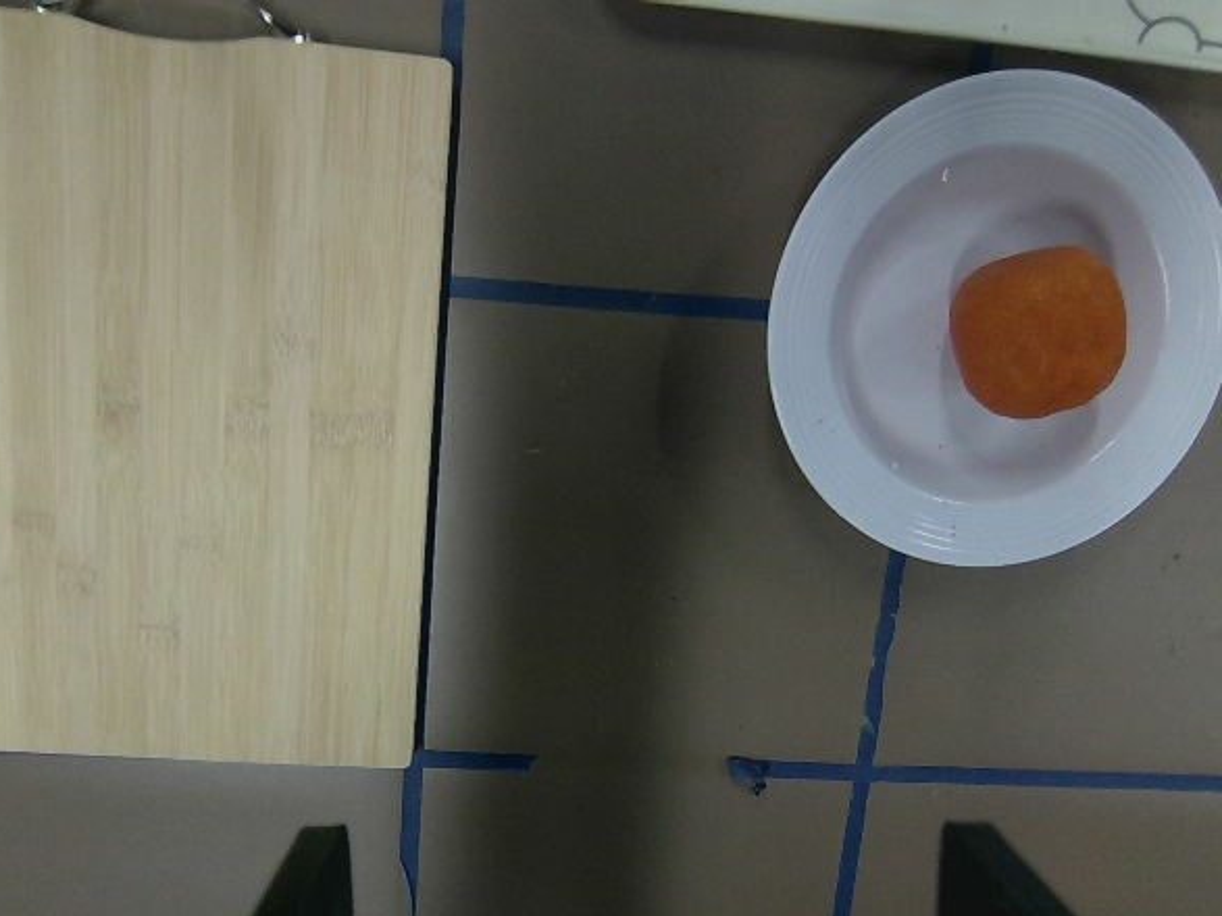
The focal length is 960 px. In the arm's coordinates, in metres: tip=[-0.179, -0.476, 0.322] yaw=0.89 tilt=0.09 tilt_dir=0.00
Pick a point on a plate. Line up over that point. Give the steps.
Plate: at (1010, 161)
Spot straight below the gripper: (548, 504)
Gap right in the image ≈ 0.211 m
Gap up in the image ≈ 0.158 m
Image right, in the arm's axes = (cos(yaw), sin(yaw)) = (cos(0.89), sin(0.89)) = (0.629, 0.777)
Image up, in the arm's axes = (-sin(yaw), cos(yaw)) = (-0.777, 0.629)
Move = gap right × image right + gap up × image up = 0.211 × (0.629, 0.777) + 0.158 × (-0.777, 0.629) = (0.010, 0.263) m
New position = tip + move = (-0.179, -0.476) + (0.010, 0.263) = (-0.169, -0.213) m
Distance to move = √(0.010² + 0.263²) = 0.263 m
Lined up to begin with (within 0.02 m)? 0.263 ≥ 0.02, so no
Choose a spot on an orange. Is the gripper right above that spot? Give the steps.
Orange: at (1039, 334)
Spot straight below the gripper: (548, 504)
Gap right in the image ≈ 0.208 m
Gap up in the image ≈ 0.081 m
Image right, in the arm's axes = (cos(yaw), sin(yaw)) = (cos(0.89), sin(0.89)) = (0.629, 0.777)
Image up, in the arm's axes = (-sin(yaw), cos(yaw)) = (-0.777, 0.629)
Move = gap right × image right + gap up × image up = 0.208 × (0.629, 0.777) + 0.081 × (-0.777, 0.629) = (0.068, 0.213) m
New position = tip + move = (-0.179, -0.476) + (0.068, 0.213) = (-0.111, -0.263) m
Distance to move = √(0.068² + 0.213²) = 0.224 m
Lined up (within 0.02 m)? 0.224 ≥ 0.02, so no
